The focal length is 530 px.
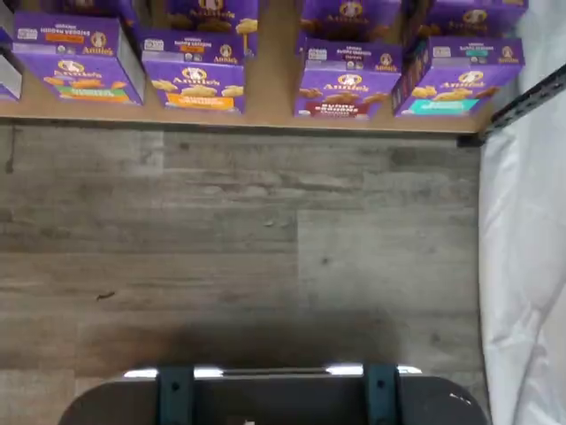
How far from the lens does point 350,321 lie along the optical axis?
0.97 meters

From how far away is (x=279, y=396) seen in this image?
0.62 metres

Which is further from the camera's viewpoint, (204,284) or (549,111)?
(549,111)

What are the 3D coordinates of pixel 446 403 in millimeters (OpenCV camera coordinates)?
(181, 210, 623)

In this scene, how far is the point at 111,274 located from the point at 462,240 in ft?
2.12

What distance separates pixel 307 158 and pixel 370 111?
0.16 meters

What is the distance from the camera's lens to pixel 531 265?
1.00 meters

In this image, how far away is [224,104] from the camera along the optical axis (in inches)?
34.84

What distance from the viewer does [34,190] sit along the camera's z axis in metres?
0.95

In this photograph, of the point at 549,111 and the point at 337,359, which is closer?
the point at 337,359

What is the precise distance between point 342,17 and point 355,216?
0.35 metres

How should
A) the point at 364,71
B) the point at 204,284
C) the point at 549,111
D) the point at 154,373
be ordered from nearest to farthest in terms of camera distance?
the point at 154,373
the point at 364,71
the point at 204,284
the point at 549,111

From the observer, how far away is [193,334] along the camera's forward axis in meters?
0.95

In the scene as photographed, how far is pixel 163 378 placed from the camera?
0.60m

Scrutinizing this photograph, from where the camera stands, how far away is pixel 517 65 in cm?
77.4

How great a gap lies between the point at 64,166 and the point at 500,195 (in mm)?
802

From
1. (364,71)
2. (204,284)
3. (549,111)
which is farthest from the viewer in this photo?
(549,111)

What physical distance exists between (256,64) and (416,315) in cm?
53.9

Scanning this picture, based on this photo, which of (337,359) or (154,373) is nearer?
(154,373)

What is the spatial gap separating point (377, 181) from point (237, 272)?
313 millimetres

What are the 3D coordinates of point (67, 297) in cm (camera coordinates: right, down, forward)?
(-38.9, 13.2, 93.7)

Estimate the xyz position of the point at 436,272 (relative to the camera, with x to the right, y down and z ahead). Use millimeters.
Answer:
(272, 93, 997)

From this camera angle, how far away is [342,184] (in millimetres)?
1003
